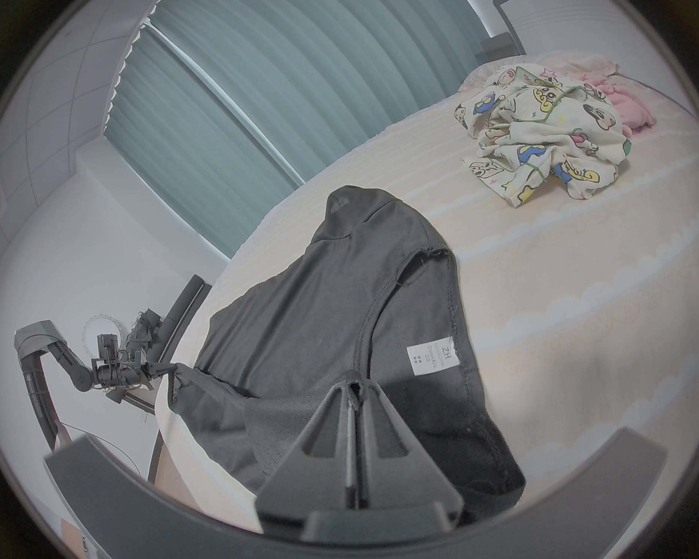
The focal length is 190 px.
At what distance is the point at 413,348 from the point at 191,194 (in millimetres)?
2498

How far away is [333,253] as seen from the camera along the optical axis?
0.911ft

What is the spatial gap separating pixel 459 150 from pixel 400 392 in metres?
0.37

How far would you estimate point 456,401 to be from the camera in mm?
90

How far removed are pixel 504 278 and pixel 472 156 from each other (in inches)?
8.47

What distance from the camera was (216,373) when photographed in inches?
10.87

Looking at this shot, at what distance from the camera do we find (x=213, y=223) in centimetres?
193.7

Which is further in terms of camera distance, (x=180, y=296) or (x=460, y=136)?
(x=180, y=296)

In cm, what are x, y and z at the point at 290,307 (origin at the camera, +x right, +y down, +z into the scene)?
(-8.2, 3.9, 26.2)

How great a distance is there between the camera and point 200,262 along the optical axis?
203.1 cm

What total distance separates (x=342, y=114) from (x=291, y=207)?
88.4 centimetres

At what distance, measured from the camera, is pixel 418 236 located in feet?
0.59

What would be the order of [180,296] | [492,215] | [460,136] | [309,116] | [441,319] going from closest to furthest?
[441,319]
[492,215]
[460,136]
[309,116]
[180,296]

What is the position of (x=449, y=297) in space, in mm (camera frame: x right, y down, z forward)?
(75, 13, 135)

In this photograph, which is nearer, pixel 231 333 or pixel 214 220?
pixel 231 333

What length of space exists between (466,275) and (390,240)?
3.90 inches

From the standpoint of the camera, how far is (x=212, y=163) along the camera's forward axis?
1.41m

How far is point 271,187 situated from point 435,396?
1907mm

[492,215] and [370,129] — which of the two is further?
[370,129]

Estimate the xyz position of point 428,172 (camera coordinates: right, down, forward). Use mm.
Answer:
(130, -176, 280)

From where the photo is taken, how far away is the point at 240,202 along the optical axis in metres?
1.74

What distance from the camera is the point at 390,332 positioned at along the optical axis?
148mm

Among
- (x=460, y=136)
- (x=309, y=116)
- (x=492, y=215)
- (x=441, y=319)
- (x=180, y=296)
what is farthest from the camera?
(x=180, y=296)
